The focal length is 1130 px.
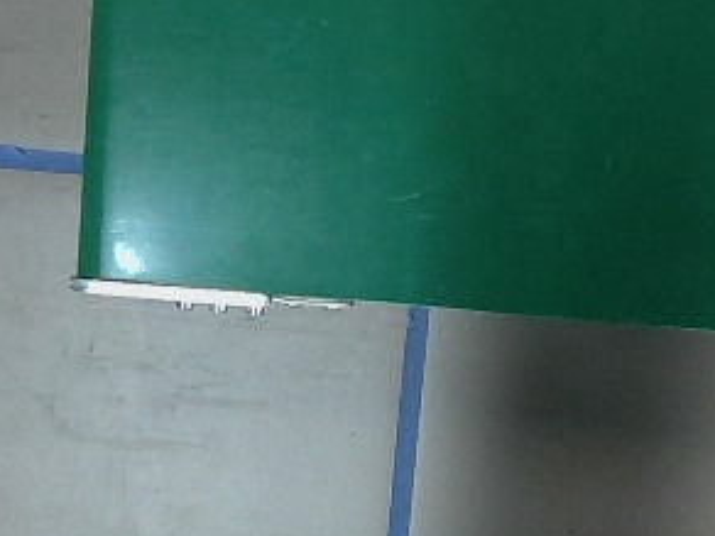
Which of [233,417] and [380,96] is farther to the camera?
[233,417]

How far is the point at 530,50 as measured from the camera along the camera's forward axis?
0.440 m

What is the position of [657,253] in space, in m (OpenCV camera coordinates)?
(0.118, -0.006, 0.442)

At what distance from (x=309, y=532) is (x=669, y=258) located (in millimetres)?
216

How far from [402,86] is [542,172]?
6.4 centimetres

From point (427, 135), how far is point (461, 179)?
2.2cm

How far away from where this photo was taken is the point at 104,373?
1.761ft

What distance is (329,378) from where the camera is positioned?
1.739 ft

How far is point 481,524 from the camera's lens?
53.1 centimetres

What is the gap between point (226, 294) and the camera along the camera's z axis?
0.456 metres

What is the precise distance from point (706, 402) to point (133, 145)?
282mm

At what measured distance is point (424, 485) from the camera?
53.1 centimetres

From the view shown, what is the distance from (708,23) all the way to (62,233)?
30.1cm

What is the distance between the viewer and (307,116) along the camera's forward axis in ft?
1.471

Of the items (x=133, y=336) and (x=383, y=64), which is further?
(x=133, y=336)

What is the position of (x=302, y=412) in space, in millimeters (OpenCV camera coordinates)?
(-26, 68, 532)

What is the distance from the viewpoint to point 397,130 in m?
0.446

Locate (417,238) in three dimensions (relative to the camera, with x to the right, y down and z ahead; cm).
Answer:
(2.4, -1.2, 44.8)

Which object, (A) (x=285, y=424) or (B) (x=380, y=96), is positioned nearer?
(B) (x=380, y=96)

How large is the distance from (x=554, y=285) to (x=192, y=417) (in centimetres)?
19.1

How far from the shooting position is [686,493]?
0.523m
